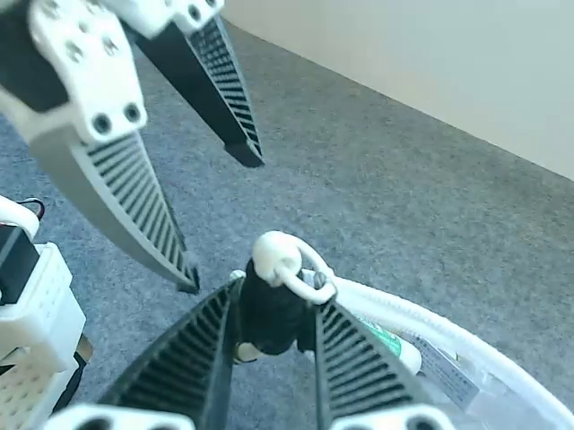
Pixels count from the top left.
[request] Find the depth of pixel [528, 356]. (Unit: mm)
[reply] 321 millimeters
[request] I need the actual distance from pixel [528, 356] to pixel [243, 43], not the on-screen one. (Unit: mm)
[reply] 585 millimeters
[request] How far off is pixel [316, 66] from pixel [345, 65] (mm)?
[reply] 48 millimeters
